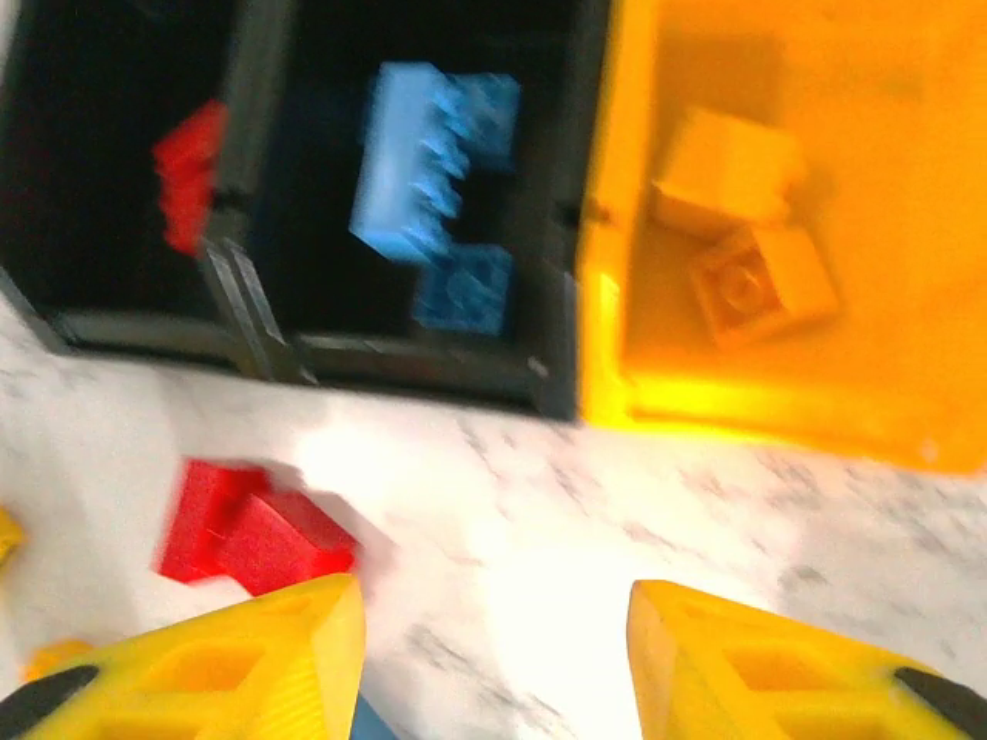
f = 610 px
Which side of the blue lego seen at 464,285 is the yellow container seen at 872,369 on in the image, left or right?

Right.

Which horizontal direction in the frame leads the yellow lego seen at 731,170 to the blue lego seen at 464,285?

Left.

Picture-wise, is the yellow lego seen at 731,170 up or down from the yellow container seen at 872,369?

Up.

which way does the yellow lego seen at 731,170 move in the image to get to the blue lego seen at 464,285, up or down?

Down.

